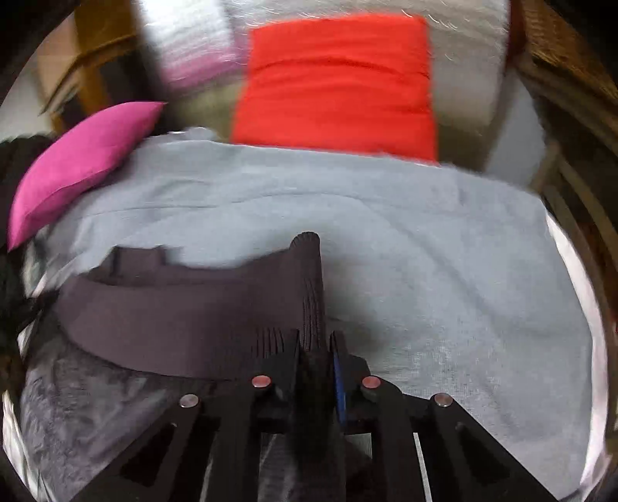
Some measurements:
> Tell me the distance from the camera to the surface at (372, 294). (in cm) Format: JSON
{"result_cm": 19.4}
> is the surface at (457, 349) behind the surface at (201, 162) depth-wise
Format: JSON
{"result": false}
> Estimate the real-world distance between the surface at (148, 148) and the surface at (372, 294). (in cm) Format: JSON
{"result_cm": 41.4}
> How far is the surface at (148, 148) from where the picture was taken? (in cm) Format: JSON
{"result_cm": 29.9}
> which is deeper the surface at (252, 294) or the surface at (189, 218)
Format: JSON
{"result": "surface at (189, 218)"}
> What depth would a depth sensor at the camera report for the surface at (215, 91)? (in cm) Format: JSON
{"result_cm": 47.4}
